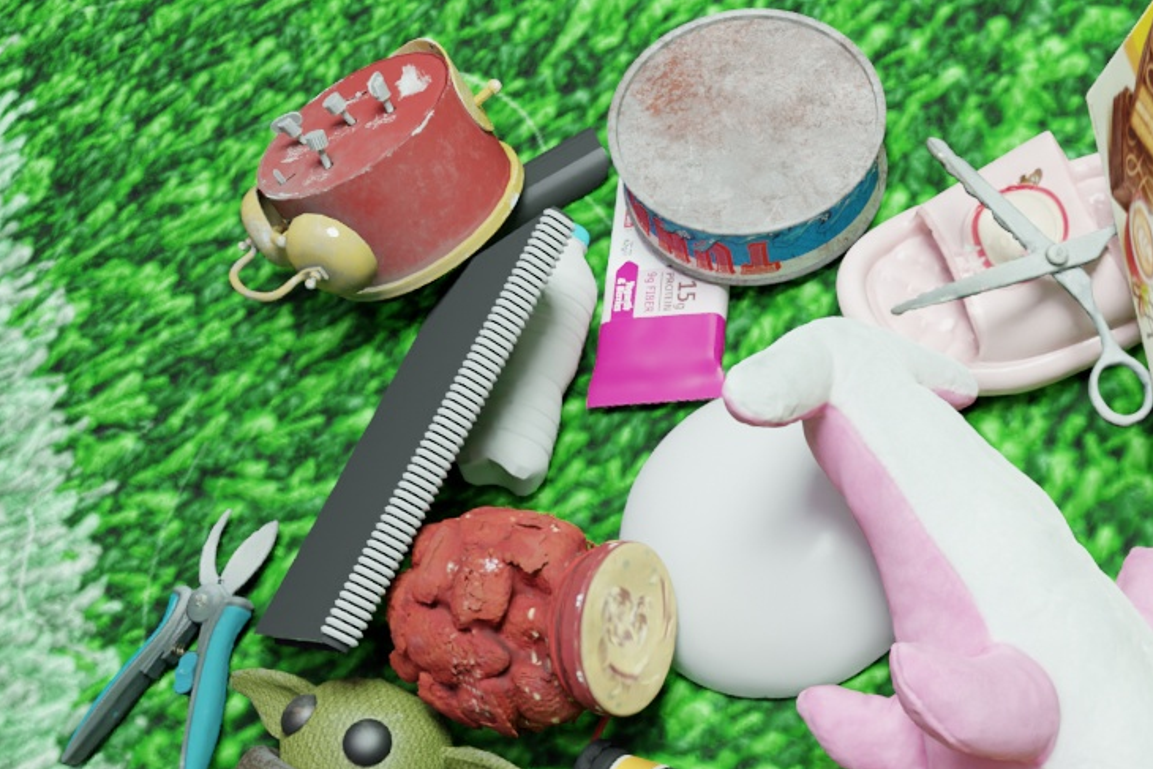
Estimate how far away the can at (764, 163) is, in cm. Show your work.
Edge pixels: (609, 149), (885, 151)
Real span ≈ 13.2 cm
Span in the image = √((885 − 609)² + (151 − 149)²) = 276 px
Focal length ≈ 1450 px
Distance from the camera = focal length × real span / span in the image = 1450 × 13.2 / 276 = 69.3 cm
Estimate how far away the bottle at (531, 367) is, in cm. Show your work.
Edge pixels: (584, 230), (461, 476)
Real span ≈ 13.1 cm
Span in the image = √((584 − 461)² + (476 − 230)²) = 275 px
Distance from the camera = focal length × real span / span in the image = 1450 × 13.1 / 275 = 69.1 cm
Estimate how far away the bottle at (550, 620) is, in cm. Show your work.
Edge pixels: (387, 620), (677, 620)
Real span ≈ 12.1 cm
Span in the image = 677 − 387 = 290 px
Distance from the camera = focal length × real span / span in the image = 1450 × 12.1 / 290 = 60.5 cm
